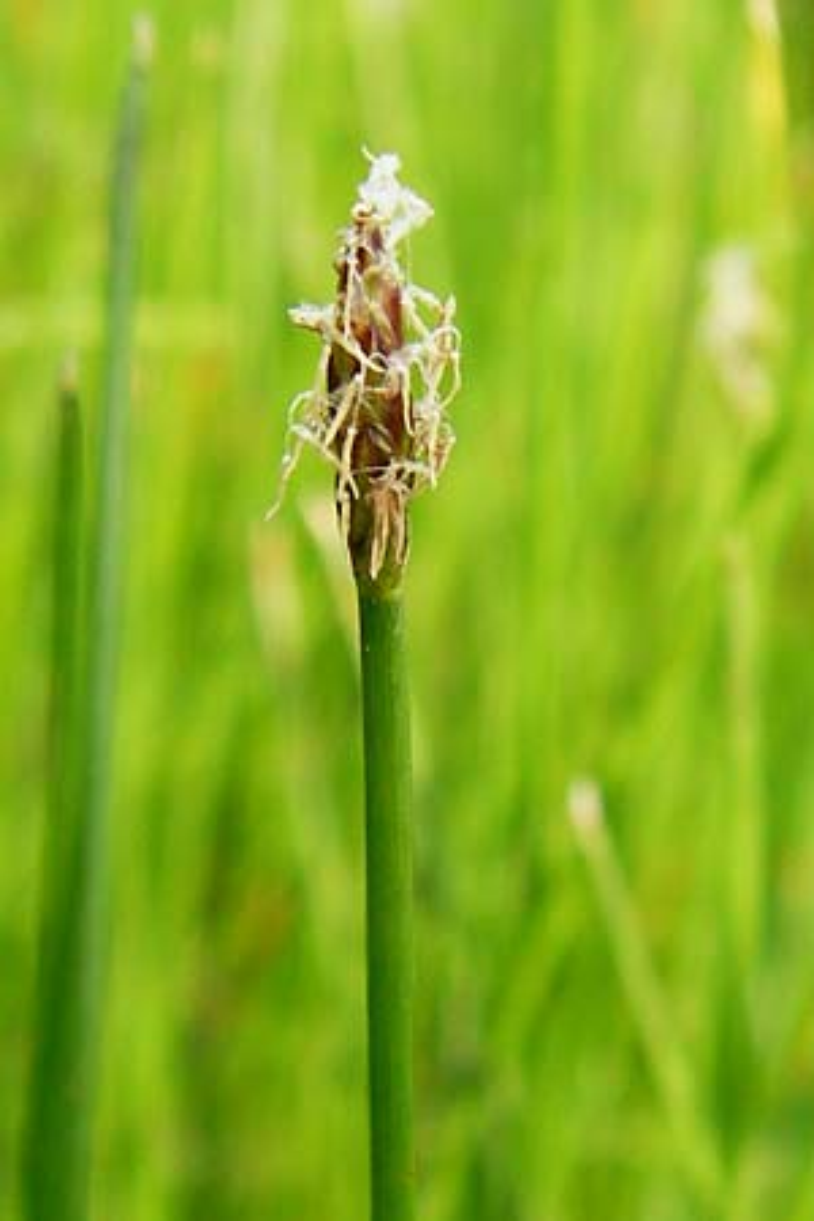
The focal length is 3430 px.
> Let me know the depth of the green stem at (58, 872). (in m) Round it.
0.13
